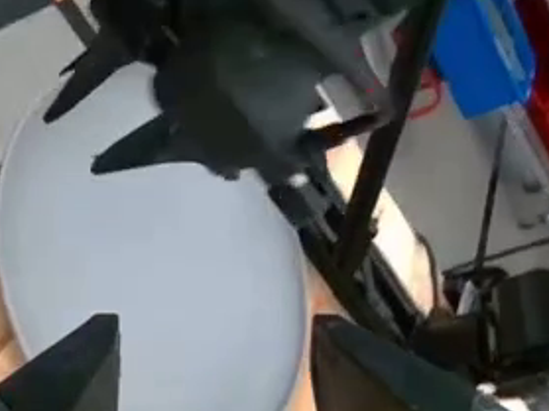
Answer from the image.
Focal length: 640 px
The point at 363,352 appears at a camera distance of 9.1 centimeters.
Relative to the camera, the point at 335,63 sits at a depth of 24.5 centimeters.
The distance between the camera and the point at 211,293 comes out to 44.1 centimeters.
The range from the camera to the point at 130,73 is 42.9 centimeters.
